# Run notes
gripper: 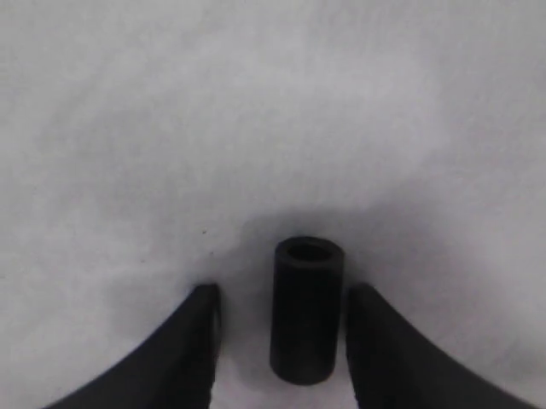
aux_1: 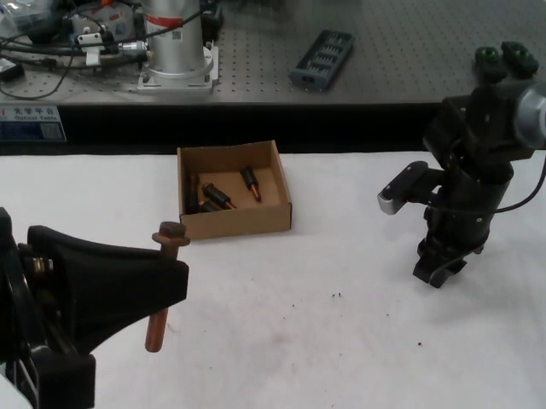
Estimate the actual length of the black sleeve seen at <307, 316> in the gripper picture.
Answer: 3.9 cm
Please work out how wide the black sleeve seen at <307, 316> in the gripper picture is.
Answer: 1.8 cm
